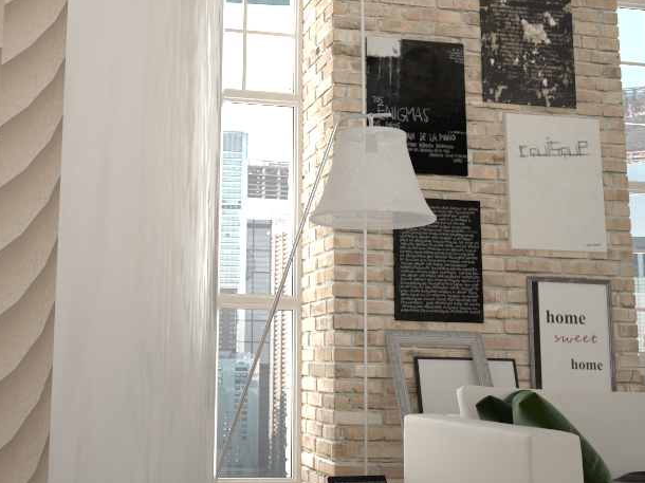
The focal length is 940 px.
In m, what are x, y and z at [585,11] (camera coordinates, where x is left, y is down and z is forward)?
(-1.57, -1.39, 5.79)

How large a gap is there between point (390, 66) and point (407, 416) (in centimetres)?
218

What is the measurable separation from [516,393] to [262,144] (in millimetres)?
2550

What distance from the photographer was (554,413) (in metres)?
3.30

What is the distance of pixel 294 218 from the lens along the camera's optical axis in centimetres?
582

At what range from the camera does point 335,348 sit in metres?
5.09

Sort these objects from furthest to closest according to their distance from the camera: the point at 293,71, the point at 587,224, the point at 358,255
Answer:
1. the point at 293,71
2. the point at 587,224
3. the point at 358,255

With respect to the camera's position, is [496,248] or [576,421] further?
[496,248]

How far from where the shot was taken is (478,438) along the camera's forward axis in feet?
11.1

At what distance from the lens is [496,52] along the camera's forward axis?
5.57 meters

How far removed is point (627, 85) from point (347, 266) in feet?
8.88

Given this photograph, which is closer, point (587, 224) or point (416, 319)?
point (416, 319)

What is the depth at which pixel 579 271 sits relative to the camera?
18.2ft

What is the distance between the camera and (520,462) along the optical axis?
121 inches

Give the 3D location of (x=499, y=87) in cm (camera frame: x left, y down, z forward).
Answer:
(-102, -90, 555)

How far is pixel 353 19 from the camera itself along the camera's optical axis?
5353mm

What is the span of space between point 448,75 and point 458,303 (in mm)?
1298

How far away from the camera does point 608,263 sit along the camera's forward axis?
5.61 meters

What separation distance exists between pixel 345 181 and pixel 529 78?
268 cm

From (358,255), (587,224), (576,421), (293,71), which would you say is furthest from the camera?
(293,71)

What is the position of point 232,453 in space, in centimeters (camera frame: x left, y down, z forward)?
(53, 123, 555)

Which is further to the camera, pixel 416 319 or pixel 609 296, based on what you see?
pixel 609 296

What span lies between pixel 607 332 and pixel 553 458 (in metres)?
2.65
